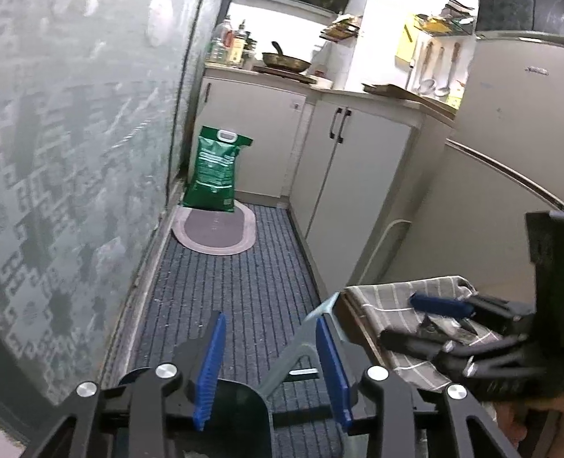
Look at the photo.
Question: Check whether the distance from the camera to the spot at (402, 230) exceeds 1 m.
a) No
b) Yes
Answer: a

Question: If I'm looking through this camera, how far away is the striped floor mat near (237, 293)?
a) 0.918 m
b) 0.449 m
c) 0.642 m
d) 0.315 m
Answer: a

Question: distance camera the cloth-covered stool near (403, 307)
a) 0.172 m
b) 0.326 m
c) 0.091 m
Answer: b

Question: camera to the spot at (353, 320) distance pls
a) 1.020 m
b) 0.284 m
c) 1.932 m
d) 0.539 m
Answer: b

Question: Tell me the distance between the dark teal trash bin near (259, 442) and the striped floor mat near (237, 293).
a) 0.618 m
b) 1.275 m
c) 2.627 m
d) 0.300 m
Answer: a

